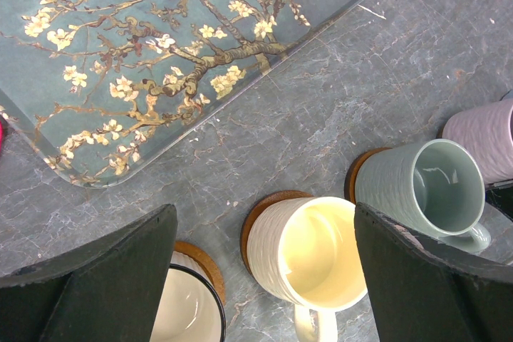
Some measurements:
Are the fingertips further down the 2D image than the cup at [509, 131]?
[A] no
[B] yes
B
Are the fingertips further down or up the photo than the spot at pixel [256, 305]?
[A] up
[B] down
A
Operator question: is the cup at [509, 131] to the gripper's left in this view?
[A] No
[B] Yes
A
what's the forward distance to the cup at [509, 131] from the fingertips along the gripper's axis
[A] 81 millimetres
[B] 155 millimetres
B
